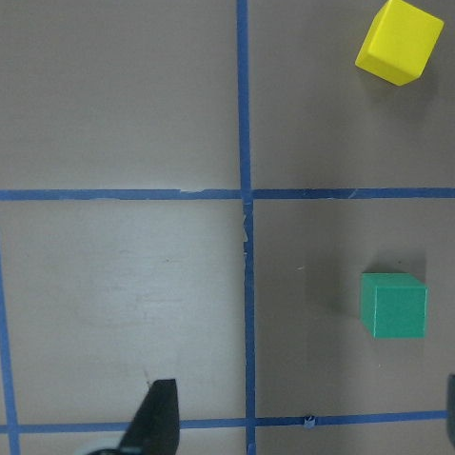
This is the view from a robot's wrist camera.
Aiming the tool tip at the yellow cube at pixel [402, 36] without moving forward requires four inches to the right and eight inches up.
Only counting the approach direction, the green cube at pixel [393, 298] is forward of the fingertip plane by nine inches.
Horizontally, the green cube at pixel [393, 298] is offset from the gripper to the right.
